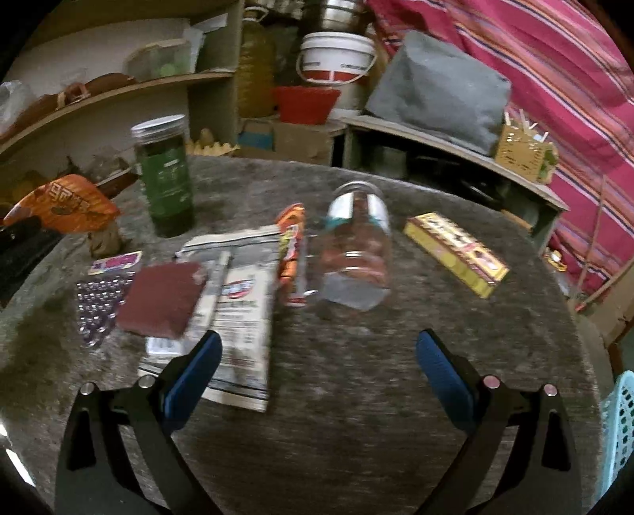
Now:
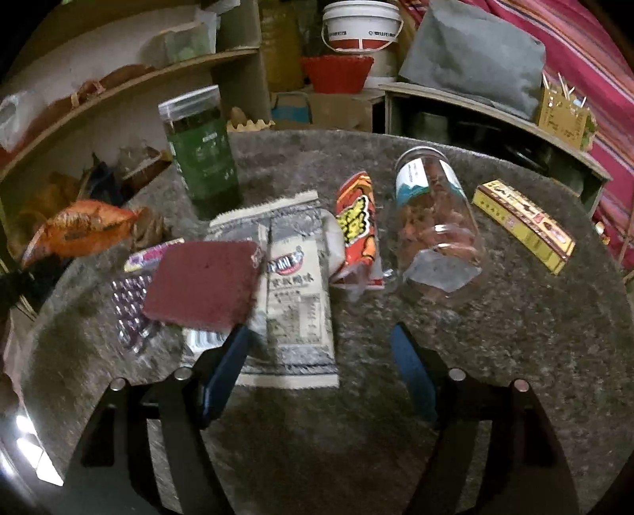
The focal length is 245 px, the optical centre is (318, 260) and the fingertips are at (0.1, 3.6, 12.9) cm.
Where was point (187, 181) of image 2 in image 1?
[149, 199]
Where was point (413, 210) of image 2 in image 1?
[335, 239]
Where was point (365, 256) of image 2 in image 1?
[283, 276]
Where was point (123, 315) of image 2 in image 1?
[84, 313]
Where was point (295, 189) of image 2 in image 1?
[242, 216]
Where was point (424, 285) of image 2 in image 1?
[338, 304]
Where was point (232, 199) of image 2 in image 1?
[185, 219]
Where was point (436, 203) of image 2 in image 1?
[357, 233]
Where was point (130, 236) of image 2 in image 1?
[91, 243]
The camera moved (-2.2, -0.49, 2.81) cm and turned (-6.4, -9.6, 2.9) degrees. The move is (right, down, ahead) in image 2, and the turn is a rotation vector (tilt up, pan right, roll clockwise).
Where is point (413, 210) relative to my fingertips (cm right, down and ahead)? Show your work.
In image 1: (335, 239)
Lens distortion: too large to triangulate
Depth: about 15.0 cm
Right of the camera: about 6.3 cm
Down from the camera: about -3.2 cm
Offset = (right, down, depth) - fingertips = (6.3, -3.2, 15.0) - (0.1, 3.6, 12.9) = (6.2, -6.8, 2.1) cm
Is that point where the fingertips would close? no
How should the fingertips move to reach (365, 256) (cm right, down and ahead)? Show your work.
In image 1: (283, 276)
Lens distortion: small
Corrected for the turn = (283, 276) rotated by (6.4, 9.6, -2.9) degrees = (324, 249)
Parallax in x = 324 - 365 = -41 px
Pixels from centre = 324 - 318 = 6 px
Depth = (focal length * move right - pixels from centre * move ahead) / parallax = (245 * (-2.2) - 6 * 2.81) / (-41) = (-539 - 16.86) / (-41) = -555.86 / (-41) = 13.6 cm
Right of the camera = (x - centre x) * depth / focal length = (365 - 318) * 13.6 / 245 = 2.6 cm
Down from the camera = (y - centre y) * depth / focal length = (256 - 260) * 13.6 / 245 = -0.2 cm
Offset = (right, down, depth) - fingertips = (2.6, -0.2, 13.6) - (0.1, 3.6, 12.9) = (2.5, -3.8, 0.7) cm
Is that point where the fingertips would close? no
